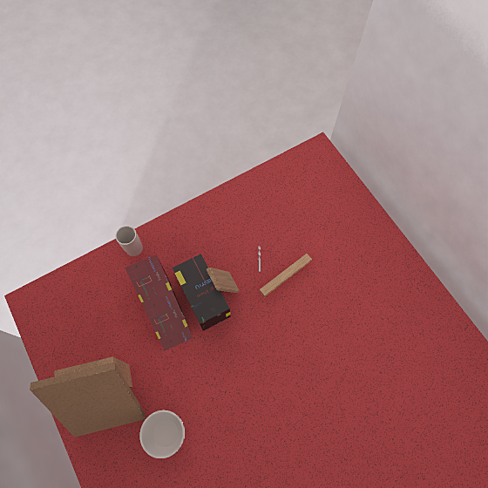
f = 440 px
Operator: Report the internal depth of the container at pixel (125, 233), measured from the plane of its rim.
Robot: 77 mm
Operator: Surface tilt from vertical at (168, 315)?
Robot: 50°
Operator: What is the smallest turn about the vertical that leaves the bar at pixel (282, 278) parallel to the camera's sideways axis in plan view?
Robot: 38°
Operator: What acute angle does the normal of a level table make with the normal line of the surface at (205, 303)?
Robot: 0°
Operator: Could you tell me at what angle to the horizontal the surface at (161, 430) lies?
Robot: 0°
